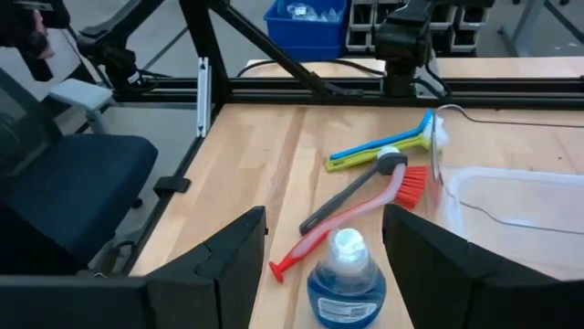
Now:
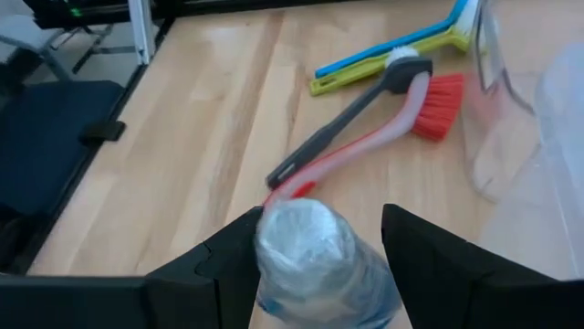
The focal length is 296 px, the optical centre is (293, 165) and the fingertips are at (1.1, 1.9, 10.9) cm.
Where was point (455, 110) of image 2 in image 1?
[421, 189]
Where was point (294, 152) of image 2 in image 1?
[317, 210]
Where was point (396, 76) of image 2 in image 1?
[384, 164]
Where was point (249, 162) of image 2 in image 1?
[285, 215]
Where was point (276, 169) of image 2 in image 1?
[306, 221]
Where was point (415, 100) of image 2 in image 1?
[396, 181]
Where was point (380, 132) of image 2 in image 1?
[373, 200]
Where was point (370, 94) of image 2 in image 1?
[367, 175]
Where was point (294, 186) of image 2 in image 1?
[316, 235]
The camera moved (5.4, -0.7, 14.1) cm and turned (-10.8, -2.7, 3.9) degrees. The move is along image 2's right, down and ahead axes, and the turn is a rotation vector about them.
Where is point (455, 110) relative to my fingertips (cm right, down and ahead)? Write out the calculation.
In image 1: (421, 189)
Lens distortion: small
Without the rotation = (421, 189) rotated by (10.8, 2.7, -3.9) degrees = (438, 123)
Parallax in x = 438 − 455 = -17 px
Pixels from centre = 438 − 293 = 145 px
Depth = (focal length × move right − pixels from centre × move ahead) / parallax = (296 × 5.4 − 145 × 14.1) / (-17) = (1598.4 − 2044.5) / (-17) = -446.1 / (-17) = 26.2 cm
Right of the camera ≈ 14.5 cm
Down from the camera ≈ -5.0 cm
Offset = (right, down, depth) − fingertips = (14.5, -5.0, 26.2) − (1.1, 1.9, 10.9) = (13.4, -6.9, 15.3) cm
Between the fingers? no
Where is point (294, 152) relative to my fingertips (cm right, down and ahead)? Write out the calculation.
In image 1: (317, 210)
Lens distortion: small
Without the rotation = (317, 210) rotated by (10.8, 2.7, -3.9) degrees = (332, 152)
Parallax in x = 332 − 294 = 38 px
Pixels from centre = 332 − 293 = 39 px
Depth = (focal length × move right − pixels from centre × move ahead) / parallax = (296 × 5.4 − 39 × 14.1) / 38 = (1598.4 − 549.9) / 38 = 1048.5 / 38 = 27.6 cm
Right of the camera = (x − centre x) × depth / focal length = (294 − 293) × 27.6 / 296 = 0.1 cm
Down from the camera = (y − centre y) × depth / focal length = (152 − 165) × 27.6 / 296 = -1.2 cm
Offset = (right, down, depth) − fingertips = (0.1, -1.2, 27.6) − (1.1, 1.9, 10.9) = (-1.0, -3.1, 16.7) cm
Between the fingers? no
